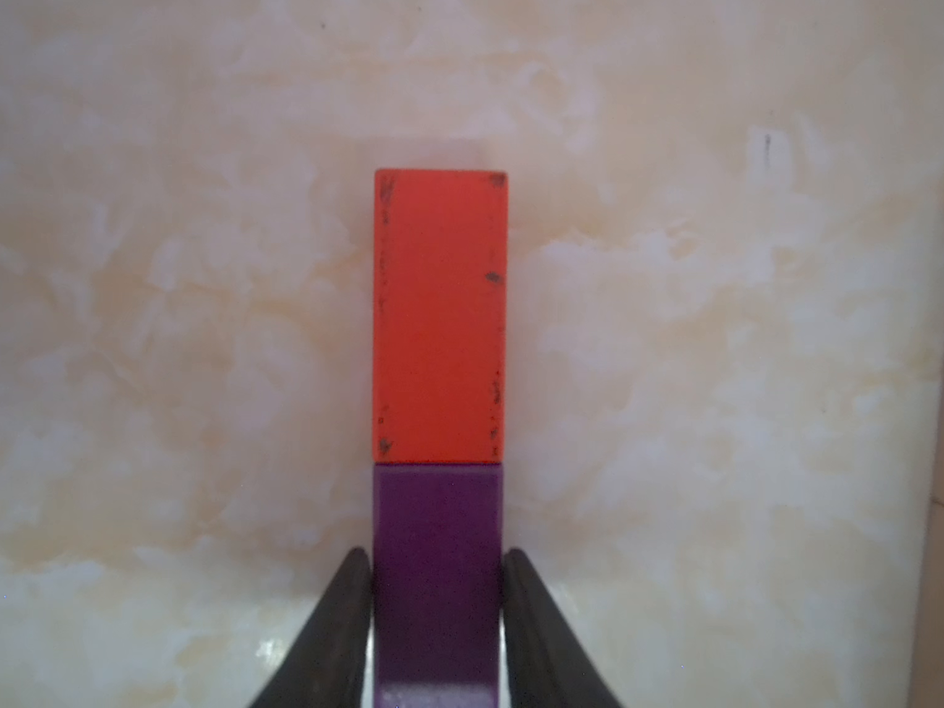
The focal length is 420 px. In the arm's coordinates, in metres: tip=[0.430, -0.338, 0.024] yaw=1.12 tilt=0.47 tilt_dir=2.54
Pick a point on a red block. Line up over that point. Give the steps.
Red block: pixel (439, 313)
Spot straight below the gripper: (436, 569)
Error right in the picture ~ 0.001 m
Error up in the picture ~ 0.055 m
Picture right, in the arm's axes = (cos(yaw), sin(yaw)) = (cos(1.12), sin(1.12)) = (0.436, 0.900)
Picture up, in the arm's axes = (-sin(yaw), cos(yaw)) = (-0.900, 0.436)
Move = error right * picture right + error up * picture up = 0.001 * (0.436, 0.900) + 0.055 * (-0.900, 0.436) = (-0.049, 0.025) m
New position = tip + move = (0.430, -0.338) + (-0.049, 0.025) = (0.381, -0.313) m
Length of the move = sqrt((-0.049)**2 + 0.025**2) = 0.055 m
Lined up already (within 0.02 m)? 0.055 >= 0.02, so no
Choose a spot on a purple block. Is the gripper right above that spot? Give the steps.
Purple block: pixel (437, 512)
Spot straight below the gripper: (436, 569)
Error right in the picture ~ 0.000 m
Error up in the picture ~ 0.016 m
Picture right, in the arm's axes = (cos(yaw), sin(yaw)) = (cos(1.12), sin(1.12)) = (0.436, 0.900)
Picture up, in the arm's axes = (-sin(yaw), cos(yaw)) = (-0.900, 0.436)
Move = error right * picture right + error up * picture up = 0.000 * (0.436, 0.900) + 0.016 * (-0.900, 0.436) = (-0.014, 0.007) m
New position = tip + move = (0.430, -0.338) + (-0.014, 0.007) = (0.416, -0.331) m
Length of the move = sqrt((-0.014)**2 + 0.007**2) = 0.016 m
Lined up (within 0.02 m)? 0.016 < 0.02, so yes
